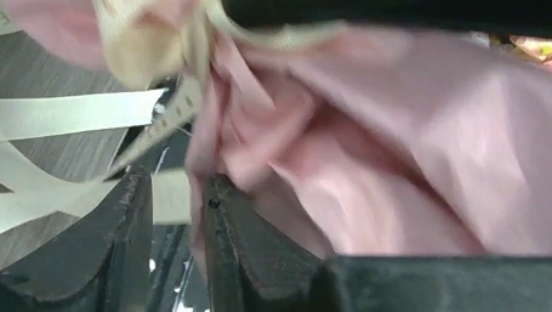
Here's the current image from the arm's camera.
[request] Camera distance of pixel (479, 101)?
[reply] 11.7 cm
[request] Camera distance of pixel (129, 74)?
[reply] 13.9 cm
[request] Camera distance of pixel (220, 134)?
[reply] 13.8 cm
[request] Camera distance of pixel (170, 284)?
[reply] 30.0 cm
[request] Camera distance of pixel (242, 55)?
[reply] 12.6 cm
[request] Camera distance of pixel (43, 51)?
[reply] 29.8 cm
